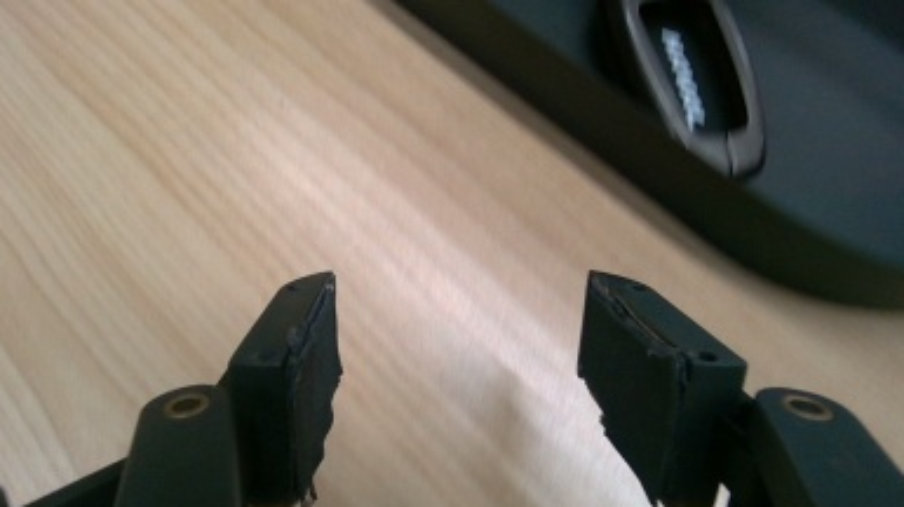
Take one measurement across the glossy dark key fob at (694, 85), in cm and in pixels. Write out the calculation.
Physical size: about 3.6 cm
Endpoints: (638, 92), (752, 78)
Apparent size = sqrt((752 - 638)^2 + (92 - 78)^2) = 115 px
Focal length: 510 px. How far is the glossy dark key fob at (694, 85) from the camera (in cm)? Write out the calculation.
Distance from the camera = focal length * physical size / apparent size = 510 * 3.6 / 115 = 16.0 cm
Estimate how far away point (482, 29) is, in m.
0.169
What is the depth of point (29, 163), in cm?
17.3
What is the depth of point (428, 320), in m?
0.153
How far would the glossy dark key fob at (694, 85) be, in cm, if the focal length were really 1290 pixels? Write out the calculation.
Distance from the camera = focal length * physical size / apparent size = 1290 * 3.6 / 115 = 40.4 cm
